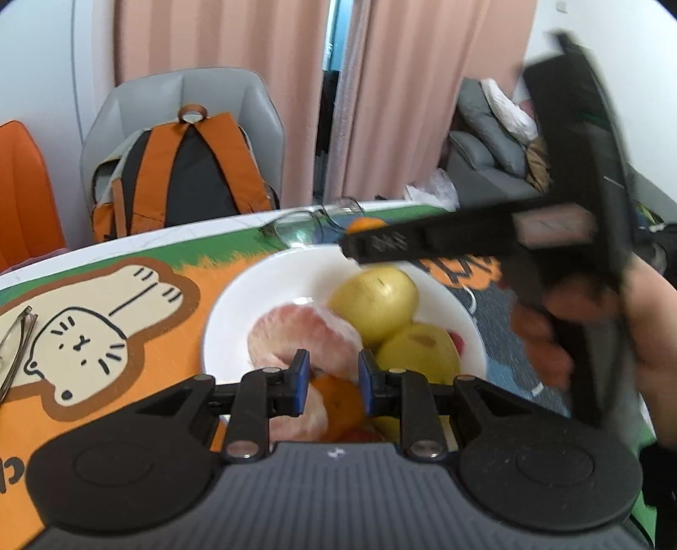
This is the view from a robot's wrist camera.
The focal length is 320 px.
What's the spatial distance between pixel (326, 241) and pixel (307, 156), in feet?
4.1 ft
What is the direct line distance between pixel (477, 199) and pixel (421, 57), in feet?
2.9 ft
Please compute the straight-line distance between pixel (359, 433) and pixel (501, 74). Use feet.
8.0 ft
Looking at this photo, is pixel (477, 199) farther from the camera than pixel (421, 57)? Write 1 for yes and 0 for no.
1
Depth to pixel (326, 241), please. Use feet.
1.2 ft
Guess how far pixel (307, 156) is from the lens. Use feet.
4.8 ft
